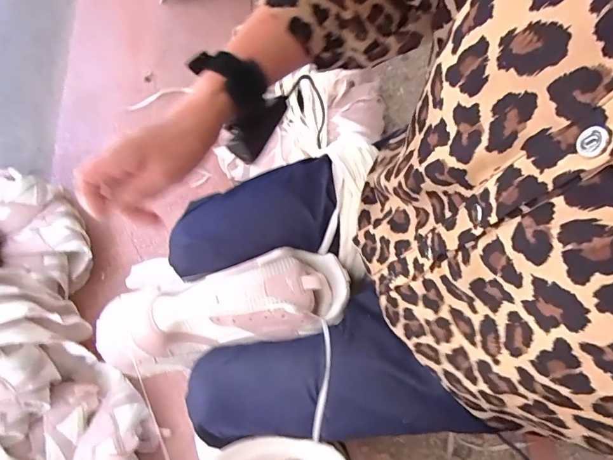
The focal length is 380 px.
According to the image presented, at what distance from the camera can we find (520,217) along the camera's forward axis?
0.627ft

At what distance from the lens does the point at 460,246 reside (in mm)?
248

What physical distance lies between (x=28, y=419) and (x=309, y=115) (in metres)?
0.77

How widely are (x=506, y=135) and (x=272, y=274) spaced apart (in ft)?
0.96

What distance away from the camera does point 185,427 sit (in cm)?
78.0

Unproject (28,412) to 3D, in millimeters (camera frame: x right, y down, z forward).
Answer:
(-459, 302, 624)

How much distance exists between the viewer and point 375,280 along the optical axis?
387mm

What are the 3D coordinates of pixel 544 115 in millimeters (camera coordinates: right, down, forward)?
(108, -52, 171)

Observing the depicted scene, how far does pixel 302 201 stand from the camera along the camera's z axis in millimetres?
435

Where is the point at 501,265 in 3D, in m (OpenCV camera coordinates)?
(0.108, 0.020, 0.210)

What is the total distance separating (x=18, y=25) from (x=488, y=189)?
1.47m

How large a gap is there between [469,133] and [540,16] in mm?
60

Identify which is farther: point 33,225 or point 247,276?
point 33,225

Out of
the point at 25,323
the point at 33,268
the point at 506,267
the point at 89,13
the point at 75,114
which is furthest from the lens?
the point at 89,13

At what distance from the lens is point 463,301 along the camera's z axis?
0.28 meters

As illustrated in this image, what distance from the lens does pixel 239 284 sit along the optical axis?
416mm

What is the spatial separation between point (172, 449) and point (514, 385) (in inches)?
29.46

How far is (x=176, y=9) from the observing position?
113.5 centimetres

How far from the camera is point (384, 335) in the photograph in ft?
1.28

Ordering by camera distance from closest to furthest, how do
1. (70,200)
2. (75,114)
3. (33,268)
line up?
(33,268) → (70,200) → (75,114)

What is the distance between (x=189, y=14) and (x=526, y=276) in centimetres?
125.4

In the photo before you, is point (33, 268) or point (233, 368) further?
point (33, 268)
